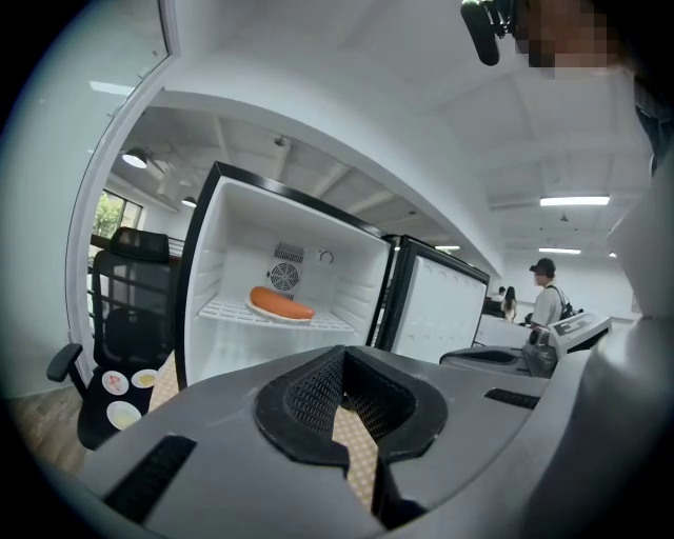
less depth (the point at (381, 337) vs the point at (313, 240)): point at (381, 337)
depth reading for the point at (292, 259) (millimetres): 476
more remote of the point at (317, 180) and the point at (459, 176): point at (317, 180)
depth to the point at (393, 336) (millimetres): 339
